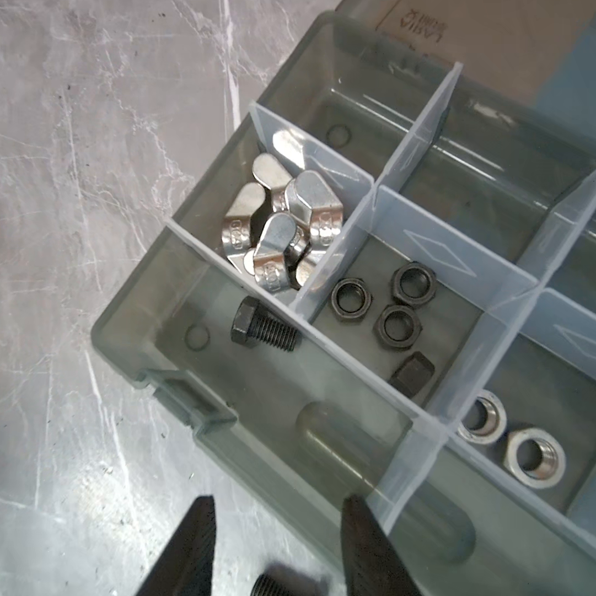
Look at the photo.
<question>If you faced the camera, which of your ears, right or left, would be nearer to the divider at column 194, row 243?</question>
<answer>Right.</answer>
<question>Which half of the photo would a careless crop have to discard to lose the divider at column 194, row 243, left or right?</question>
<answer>Left.</answer>
